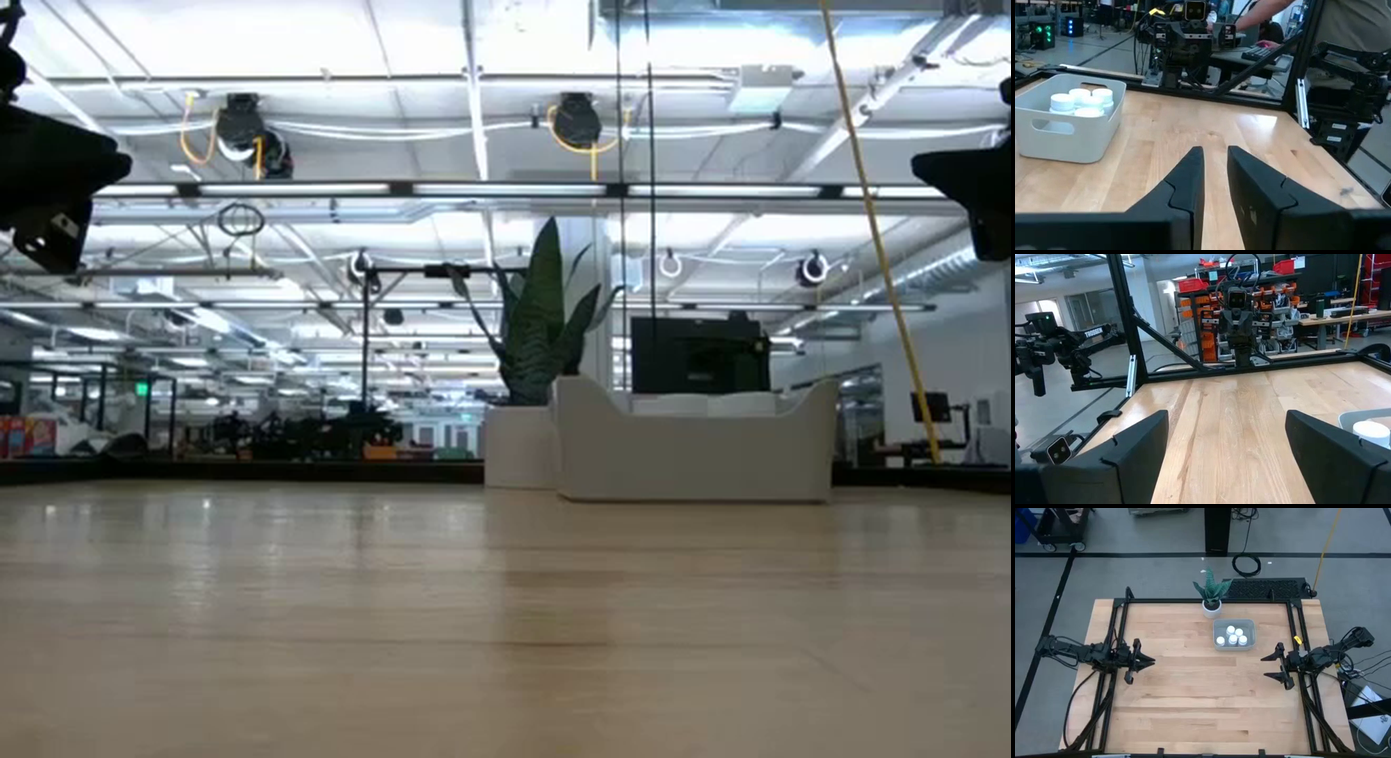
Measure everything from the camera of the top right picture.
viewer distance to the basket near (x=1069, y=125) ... 0.36 meters
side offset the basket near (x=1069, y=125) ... 0.18 meters left
